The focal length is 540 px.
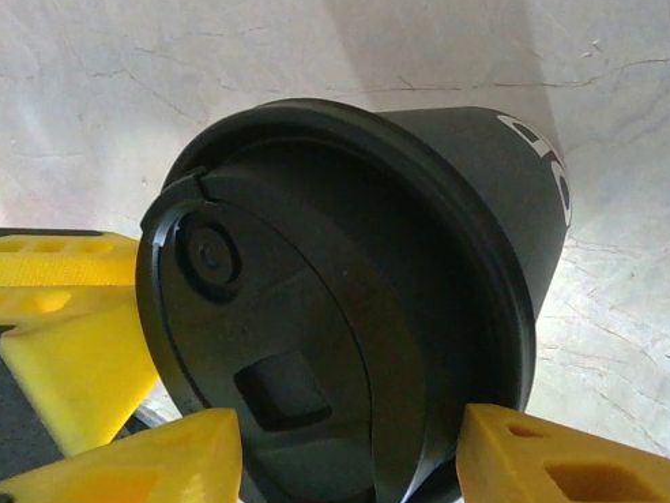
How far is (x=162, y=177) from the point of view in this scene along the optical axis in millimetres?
292

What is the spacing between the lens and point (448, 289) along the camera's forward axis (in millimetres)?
86

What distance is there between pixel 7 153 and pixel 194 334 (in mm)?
349

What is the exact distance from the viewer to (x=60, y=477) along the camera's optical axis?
0.069 m

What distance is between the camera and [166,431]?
0.082 meters

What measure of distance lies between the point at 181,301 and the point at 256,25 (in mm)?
156

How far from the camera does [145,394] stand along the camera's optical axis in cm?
12.3

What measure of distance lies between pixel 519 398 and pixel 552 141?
10.9 cm

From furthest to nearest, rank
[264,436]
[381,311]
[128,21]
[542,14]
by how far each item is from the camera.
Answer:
1. [128,21]
2. [542,14]
3. [264,436]
4. [381,311]

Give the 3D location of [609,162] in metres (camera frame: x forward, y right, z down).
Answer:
(0.167, 0.087, -0.028)

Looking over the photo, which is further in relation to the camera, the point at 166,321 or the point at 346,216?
the point at 166,321

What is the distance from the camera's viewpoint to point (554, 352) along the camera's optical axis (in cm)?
19.9

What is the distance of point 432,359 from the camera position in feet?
0.267

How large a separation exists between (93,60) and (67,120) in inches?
2.00

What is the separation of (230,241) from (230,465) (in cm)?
3.7

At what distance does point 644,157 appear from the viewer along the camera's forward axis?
16.1 cm

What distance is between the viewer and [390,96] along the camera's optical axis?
201mm

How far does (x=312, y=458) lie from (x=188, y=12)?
0.215 metres

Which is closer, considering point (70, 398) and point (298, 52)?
point (70, 398)

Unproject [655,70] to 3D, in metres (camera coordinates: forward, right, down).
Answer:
(0.151, 0.093, -0.053)

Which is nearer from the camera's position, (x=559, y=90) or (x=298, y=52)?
(x=559, y=90)

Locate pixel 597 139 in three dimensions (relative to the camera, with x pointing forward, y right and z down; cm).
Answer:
(16.6, 8.3, -3.5)

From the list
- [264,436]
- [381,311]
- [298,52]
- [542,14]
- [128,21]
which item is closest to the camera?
[381,311]
